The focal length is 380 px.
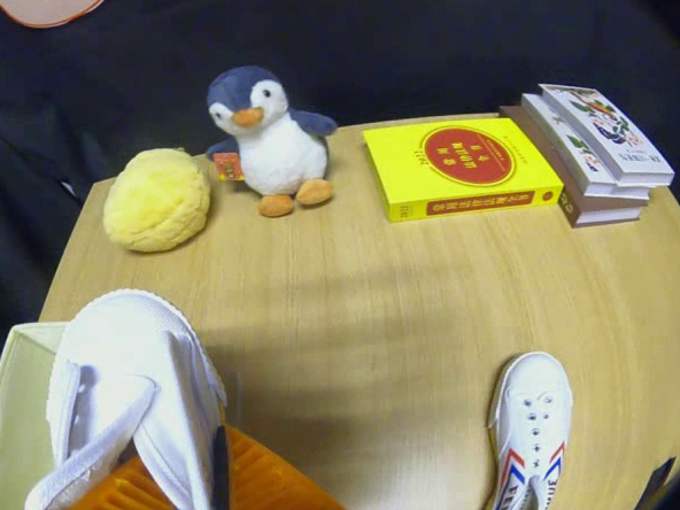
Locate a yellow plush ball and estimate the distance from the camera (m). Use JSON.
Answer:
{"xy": [157, 199], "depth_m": 0.440}

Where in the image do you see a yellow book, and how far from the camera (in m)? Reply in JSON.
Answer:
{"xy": [460, 169], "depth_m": 0.500}

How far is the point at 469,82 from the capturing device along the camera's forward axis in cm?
62.7

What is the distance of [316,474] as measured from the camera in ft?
1.036

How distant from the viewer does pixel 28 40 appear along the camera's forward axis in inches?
18.46

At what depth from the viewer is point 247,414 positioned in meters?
0.359

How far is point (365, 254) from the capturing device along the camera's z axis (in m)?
0.474

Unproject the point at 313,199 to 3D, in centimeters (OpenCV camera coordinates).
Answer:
(-3.4, -8.6, 50.9)

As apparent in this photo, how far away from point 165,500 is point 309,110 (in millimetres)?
745

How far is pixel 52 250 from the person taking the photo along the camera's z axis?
2.682 feet

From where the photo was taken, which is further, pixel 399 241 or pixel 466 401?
pixel 399 241

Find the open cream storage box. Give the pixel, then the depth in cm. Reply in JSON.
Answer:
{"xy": [18, 422], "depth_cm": 23.0}

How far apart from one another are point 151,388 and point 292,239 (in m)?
0.397

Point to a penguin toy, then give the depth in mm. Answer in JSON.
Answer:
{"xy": [270, 141], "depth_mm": 463}

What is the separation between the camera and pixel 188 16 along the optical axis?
50.5cm

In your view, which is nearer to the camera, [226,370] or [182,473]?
[182,473]

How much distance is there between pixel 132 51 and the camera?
0.555 meters

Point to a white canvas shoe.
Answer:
(131, 388)

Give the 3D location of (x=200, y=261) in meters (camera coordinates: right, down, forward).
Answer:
(-0.191, 0.009, 0.494)

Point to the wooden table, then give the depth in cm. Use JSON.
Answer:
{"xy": [398, 319], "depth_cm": 41.6}

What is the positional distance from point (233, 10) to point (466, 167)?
1.542 feet

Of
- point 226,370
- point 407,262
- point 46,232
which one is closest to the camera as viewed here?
point 226,370

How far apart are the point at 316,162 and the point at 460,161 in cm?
20.8
